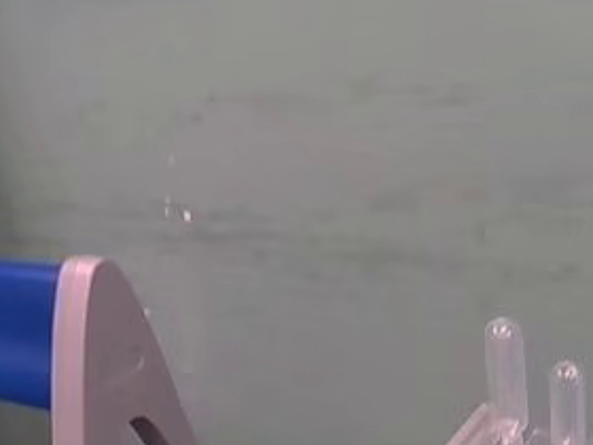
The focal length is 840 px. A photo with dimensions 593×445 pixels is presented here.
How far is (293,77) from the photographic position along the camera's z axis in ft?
2.406

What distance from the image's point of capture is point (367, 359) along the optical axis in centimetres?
75.8

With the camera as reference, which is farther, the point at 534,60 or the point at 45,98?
the point at 45,98

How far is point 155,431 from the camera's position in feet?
1.339

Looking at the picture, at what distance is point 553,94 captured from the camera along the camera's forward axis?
2.031 feet

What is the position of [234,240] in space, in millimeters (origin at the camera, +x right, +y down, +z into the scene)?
(-62, 19, 812)

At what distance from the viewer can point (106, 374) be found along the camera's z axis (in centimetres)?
37.6

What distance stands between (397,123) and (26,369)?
39.5 centimetres

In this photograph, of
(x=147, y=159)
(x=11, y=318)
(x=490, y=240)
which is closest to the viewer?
(x=11, y=318)

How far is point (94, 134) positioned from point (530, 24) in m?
0.461

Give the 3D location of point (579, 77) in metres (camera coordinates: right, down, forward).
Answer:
(0.193, -0.098, 0.607)

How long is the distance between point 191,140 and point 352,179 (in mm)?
177

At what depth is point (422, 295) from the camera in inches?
28.01

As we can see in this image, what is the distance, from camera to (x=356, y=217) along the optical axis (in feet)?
2.393

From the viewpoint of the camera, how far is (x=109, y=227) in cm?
90.4

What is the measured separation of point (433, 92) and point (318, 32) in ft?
0.363

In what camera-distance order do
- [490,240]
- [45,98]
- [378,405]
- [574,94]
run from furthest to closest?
[45,98] → [378,405] → [490,240] → [574,94]

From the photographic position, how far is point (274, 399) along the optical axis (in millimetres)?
831

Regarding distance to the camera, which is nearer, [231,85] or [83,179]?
[231,85]

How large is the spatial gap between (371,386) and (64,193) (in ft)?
1.355

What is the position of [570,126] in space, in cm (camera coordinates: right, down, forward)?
(19.2, -6.6, 61.7)

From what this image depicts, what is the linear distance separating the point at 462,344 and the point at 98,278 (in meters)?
0.408

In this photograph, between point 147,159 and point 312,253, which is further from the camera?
point 147,159
